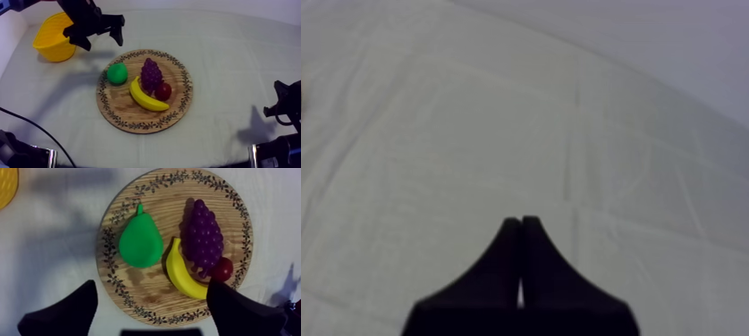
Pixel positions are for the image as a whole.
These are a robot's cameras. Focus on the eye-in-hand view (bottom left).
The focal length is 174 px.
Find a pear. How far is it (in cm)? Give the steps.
Pixel: (140, 242)
Endpoints: (130, 265), (154, 222)
Apparent size = sqrt((154 - 130)**2 + (265 - 222)**2) = 49 px
Physical size ~ 7.7 cm
Distance from the camera = focal length * physical size / apparent size = 174 * 7.7 / 49 = 27.3 cm
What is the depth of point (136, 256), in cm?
26.6
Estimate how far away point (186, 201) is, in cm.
30.6
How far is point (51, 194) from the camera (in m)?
0.265
